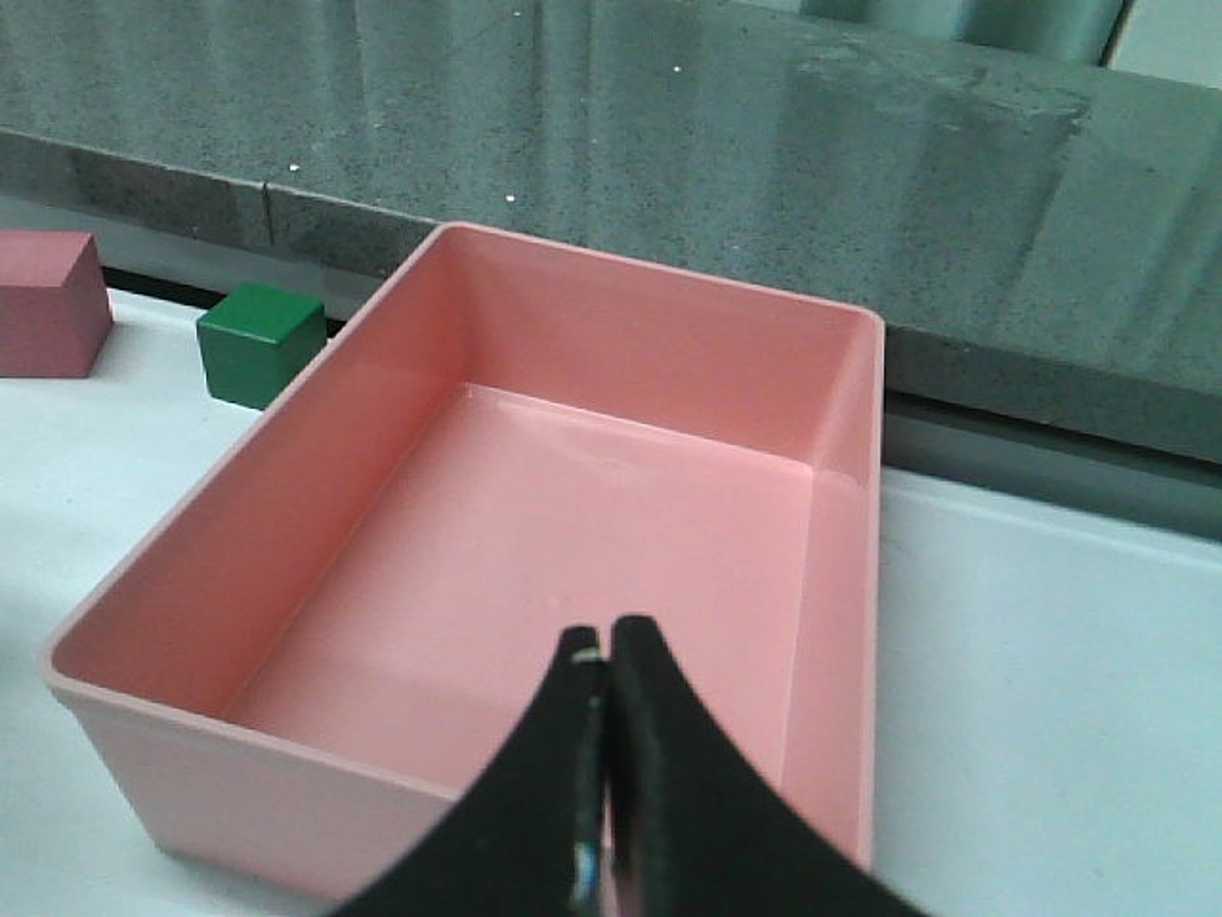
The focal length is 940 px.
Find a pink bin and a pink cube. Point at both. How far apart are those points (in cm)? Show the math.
Pink bin: pixel (548, 438), depth ≈ 53.2 cm
Pink cube: pixel (58, 319), depth ≈ 50.8 cm
Difference across the image ≈ 26.9 cm
Depth difference = 53.2 − 50.8 = 2.4 cm
Total distance = √(difference across the image² + depth difference²) = √(26.9² + 2.4²) = 27.0 cm
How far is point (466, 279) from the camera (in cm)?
51.9
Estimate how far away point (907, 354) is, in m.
0.51
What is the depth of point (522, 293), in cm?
51.9
